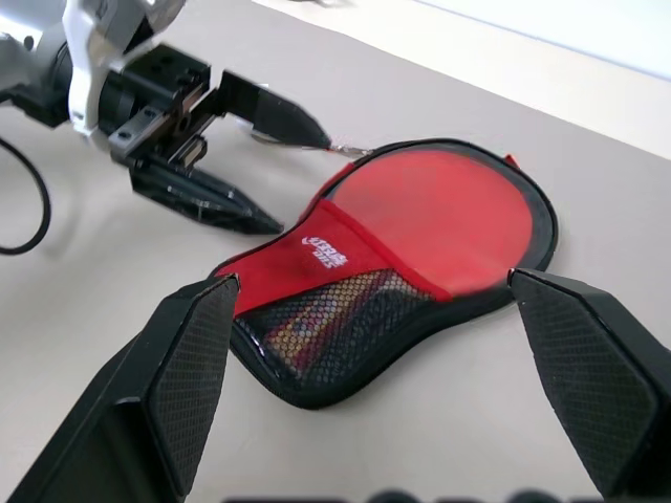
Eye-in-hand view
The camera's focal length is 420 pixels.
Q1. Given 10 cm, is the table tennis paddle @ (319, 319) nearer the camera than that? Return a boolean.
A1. False

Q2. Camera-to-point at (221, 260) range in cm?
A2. 30.3

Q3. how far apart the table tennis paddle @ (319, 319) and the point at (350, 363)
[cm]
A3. 3.2

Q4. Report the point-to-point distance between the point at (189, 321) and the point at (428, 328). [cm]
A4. 21.1

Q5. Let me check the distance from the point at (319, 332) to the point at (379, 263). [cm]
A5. 6.6

